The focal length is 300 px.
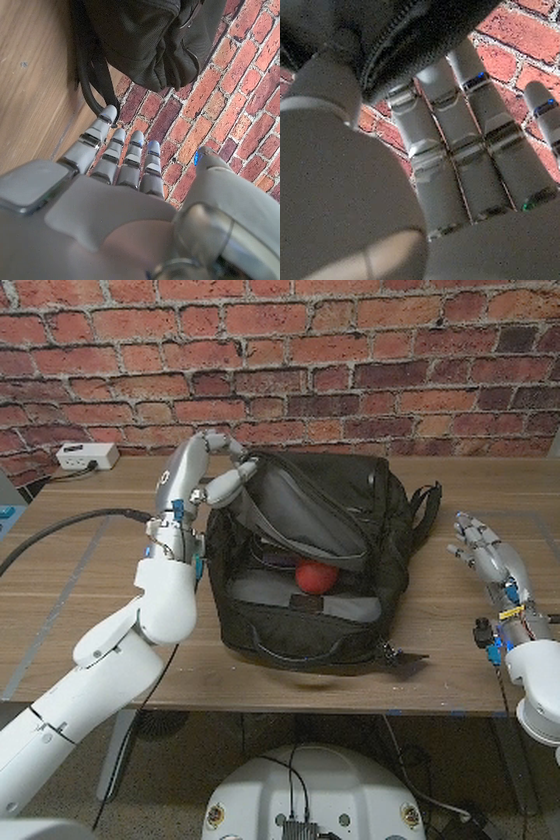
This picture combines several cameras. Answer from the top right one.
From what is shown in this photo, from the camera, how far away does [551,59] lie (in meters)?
0.519

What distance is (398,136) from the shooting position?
2.513 feet

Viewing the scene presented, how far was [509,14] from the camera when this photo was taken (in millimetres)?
518

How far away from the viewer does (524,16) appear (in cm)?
50.8

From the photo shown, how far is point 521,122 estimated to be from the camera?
0.601 m
